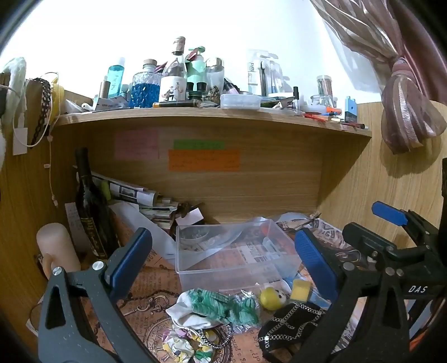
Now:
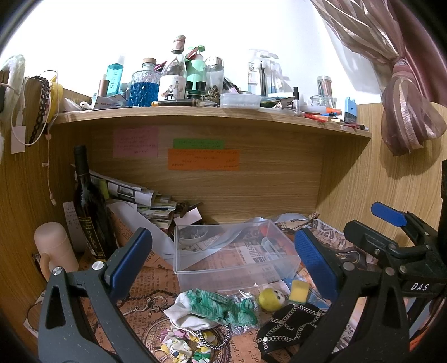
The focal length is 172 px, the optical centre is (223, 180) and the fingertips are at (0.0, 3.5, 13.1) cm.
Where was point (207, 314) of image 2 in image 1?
[209, 313]
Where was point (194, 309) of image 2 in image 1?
[196, 308]
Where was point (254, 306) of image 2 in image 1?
[256, 305]
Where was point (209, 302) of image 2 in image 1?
[210, 301]
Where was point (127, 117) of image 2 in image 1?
[128, 118]
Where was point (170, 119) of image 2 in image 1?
[171, 120]
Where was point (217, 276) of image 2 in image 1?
[218, 275]
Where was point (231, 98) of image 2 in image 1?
[231, 99]
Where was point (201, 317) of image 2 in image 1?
[203, 316]
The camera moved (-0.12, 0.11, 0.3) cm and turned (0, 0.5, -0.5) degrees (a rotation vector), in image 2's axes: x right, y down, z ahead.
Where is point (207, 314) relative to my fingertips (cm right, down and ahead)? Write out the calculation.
In image 1: (209, 313)
Lens distortion: too large to triangulate
Estimated depth ~ 17.8 cm
Right of the camera ~ -2.1 cm
Down from the camera ~ 18.1 cm
From the fingertips = (right, down, depth) - fingertips = (-2.1, 18.1, 17.8) - (0.0, 3.5, 13.1) = (-2.1, 14.6, 4.7) cm
Would the fingertips close on that exact spot? no
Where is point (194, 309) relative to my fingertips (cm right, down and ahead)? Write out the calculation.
In image 1: (196, 308)
Lens distortion: too large to triangulate
Estimated depth ~ 17.5 cm
Right of the camera ~ -3.8 cm
Down from the camera ~ 16.9 cm
From the fingertips = (right, down, depth) - fingertips = (-3.8, 16.9, 17.5) - (0.0, 3.5, 13.1) = (-3.8, 13.4, 4.4) cm
Would the fingertips close on that exact spot? no
